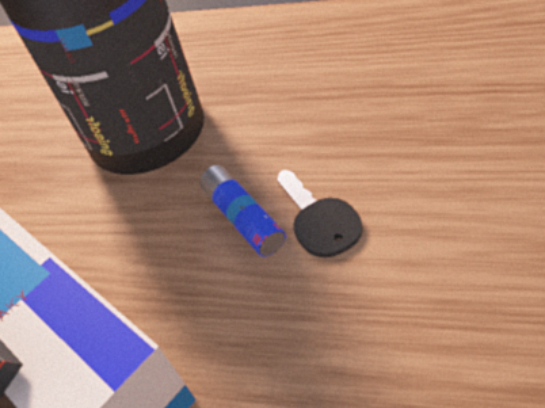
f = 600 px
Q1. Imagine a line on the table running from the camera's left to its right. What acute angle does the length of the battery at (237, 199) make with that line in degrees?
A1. 55°

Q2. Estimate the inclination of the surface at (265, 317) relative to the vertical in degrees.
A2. 90°

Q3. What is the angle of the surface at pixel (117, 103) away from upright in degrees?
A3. 0°

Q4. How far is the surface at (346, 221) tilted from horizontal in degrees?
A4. 0°

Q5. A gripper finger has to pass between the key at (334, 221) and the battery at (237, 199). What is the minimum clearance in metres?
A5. 0.005 metres

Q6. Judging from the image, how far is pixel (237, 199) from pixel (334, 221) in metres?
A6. 0.042 metres

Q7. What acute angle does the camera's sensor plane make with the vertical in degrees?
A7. 51°

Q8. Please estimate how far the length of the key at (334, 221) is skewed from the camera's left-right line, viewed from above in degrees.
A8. 60°

